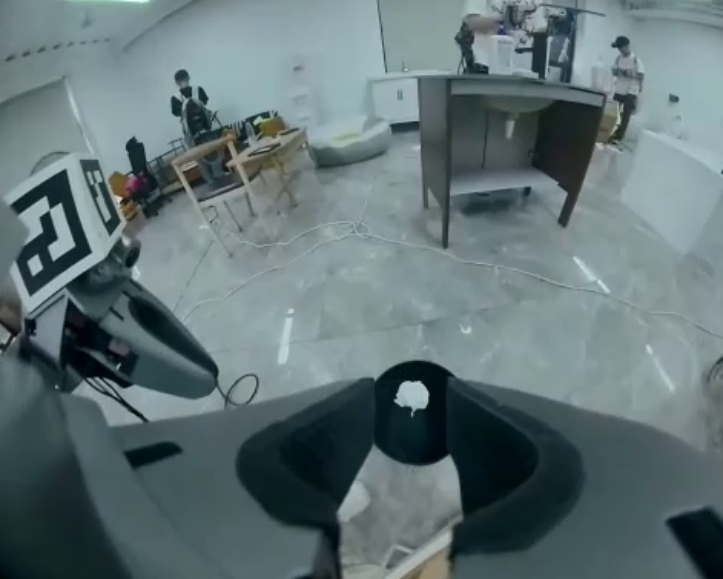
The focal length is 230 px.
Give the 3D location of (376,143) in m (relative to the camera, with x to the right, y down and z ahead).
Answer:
(0.106, -1.446, 2.049)

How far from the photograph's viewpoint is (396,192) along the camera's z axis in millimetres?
1509

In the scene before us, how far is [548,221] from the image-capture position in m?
0.998

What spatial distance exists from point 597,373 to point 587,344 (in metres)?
0.114

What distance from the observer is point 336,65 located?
2.331m

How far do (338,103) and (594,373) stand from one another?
3.807m

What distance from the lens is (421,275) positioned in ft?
3.178

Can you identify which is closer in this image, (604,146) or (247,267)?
(247,267)

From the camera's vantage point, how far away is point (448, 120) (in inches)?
24.36

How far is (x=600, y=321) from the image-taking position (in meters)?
0.591

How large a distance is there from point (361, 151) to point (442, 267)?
169.0 cm

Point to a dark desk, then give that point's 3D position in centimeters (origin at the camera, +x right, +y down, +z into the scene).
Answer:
[510,134], at (64.7, -70.5, 76.6)

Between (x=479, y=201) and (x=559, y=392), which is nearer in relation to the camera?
(x=559, y=392)

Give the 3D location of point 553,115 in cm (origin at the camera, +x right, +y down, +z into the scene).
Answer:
(95.7, -90.6, 74.0)

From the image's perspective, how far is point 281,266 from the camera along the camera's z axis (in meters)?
1.226

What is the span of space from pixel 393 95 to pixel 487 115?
2.159m

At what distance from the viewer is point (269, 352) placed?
897 mm

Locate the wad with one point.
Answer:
(415, 393)

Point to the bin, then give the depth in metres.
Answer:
(415, 427), 0.586 metres
